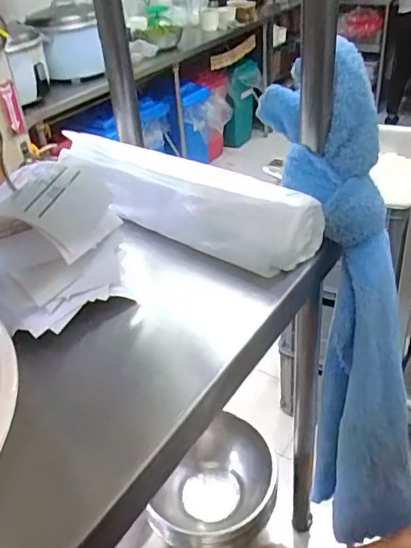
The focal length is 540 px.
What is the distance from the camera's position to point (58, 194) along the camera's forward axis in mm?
346

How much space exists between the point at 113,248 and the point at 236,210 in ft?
0.31

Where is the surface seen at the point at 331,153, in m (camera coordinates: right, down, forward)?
(0.096, -0.092, 0.410)

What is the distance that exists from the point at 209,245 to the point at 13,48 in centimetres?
244.8

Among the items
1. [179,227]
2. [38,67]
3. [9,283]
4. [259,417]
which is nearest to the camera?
[9,283]

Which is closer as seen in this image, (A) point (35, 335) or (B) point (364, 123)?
(A) point (35, 335)

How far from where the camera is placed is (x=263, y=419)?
3.021 feet

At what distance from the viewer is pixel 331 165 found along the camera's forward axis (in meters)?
0.41

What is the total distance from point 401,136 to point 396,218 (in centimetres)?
48.1

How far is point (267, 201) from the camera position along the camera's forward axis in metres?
0.38

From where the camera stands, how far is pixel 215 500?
715mm

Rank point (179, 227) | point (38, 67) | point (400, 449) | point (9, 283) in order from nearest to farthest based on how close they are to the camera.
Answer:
point (9, 283) → point (179, 227) → point (400, 449) → point (38, 67)

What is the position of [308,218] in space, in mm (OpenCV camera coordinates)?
(72, -39, 378)

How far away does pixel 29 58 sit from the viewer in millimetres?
2547

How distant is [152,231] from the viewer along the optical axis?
0.45 meters

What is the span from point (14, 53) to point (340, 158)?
2496 mm

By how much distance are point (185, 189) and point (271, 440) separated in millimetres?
625

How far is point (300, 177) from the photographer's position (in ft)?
1.38

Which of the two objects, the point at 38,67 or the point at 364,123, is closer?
the point at 364,123

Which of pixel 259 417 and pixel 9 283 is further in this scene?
pixel 259 417

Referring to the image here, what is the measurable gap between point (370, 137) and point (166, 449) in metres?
0.27

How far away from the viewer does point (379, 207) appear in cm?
40.6

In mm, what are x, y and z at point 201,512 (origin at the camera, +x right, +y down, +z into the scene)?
(-5, 311, 705)
